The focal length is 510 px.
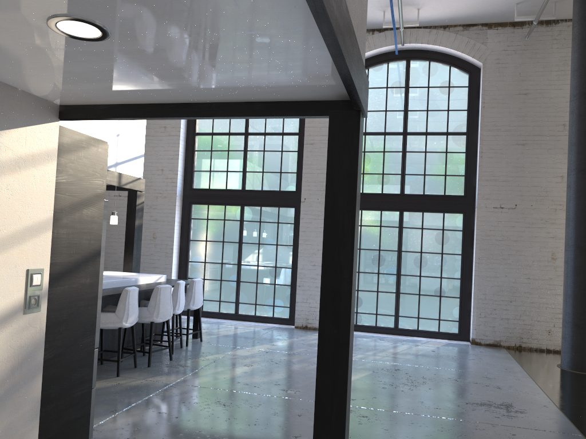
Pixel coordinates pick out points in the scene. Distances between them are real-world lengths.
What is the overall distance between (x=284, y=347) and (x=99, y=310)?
408cm

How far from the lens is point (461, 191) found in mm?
8877

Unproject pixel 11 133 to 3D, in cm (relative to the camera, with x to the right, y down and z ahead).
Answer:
(-152, -51, 273)

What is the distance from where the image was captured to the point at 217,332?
8328 mm

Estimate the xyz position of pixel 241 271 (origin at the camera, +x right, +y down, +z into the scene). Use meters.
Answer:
(-0.99, 0.85, 9.77)

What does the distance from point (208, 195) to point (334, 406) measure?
25.7ft

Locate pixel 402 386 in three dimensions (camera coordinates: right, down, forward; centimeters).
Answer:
(121, 176, 561)

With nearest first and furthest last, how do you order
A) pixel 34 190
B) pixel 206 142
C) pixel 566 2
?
pixel 34 190 < pixel 566 2 < pixel 206 142

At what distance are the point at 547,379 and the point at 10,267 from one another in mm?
6111

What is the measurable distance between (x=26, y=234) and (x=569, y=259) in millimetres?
6716

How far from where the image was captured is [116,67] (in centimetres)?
234

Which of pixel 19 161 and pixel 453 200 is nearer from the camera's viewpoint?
pixel 19 161

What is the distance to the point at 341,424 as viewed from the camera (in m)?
2.47

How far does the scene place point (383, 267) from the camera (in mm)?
9140

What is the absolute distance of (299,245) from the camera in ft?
30.2

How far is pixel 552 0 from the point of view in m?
7.73

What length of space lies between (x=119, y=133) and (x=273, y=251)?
3.69 metres

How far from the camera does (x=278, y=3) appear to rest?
1627 mm

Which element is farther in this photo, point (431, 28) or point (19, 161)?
point (431, 28)

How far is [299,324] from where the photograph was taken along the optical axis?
9136 millimetres

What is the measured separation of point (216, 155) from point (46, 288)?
7192 millimetres

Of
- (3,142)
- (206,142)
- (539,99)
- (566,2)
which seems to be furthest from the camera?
(206,142)

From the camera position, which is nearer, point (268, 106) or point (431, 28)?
point (268, 106)
